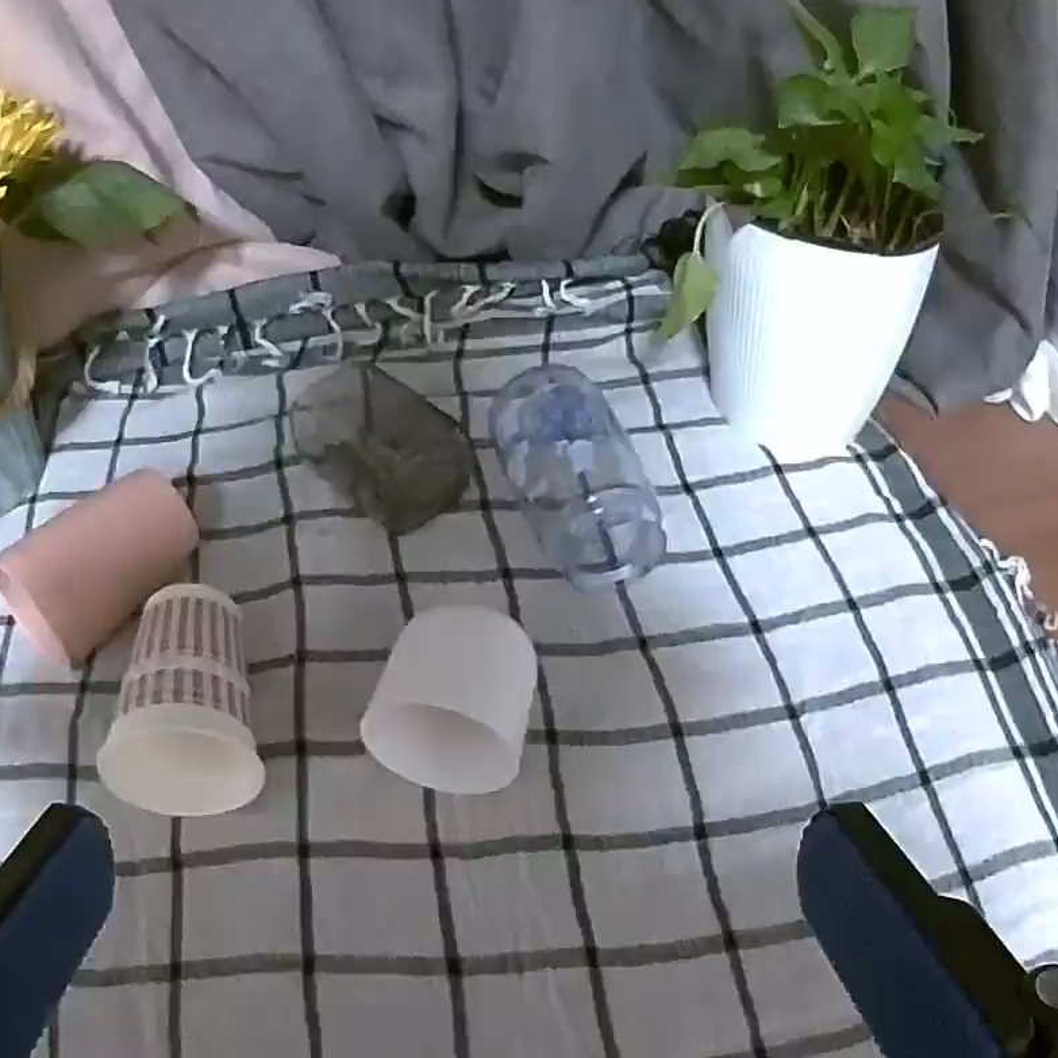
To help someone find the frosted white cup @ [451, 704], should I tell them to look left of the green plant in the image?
yes
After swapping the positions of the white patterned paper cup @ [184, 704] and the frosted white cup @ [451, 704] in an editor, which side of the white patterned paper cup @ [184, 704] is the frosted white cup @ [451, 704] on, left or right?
left
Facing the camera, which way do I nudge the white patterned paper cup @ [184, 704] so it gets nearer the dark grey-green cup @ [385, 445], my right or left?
left
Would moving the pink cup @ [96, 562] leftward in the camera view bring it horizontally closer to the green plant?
no
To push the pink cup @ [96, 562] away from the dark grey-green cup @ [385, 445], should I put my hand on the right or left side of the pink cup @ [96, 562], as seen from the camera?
right
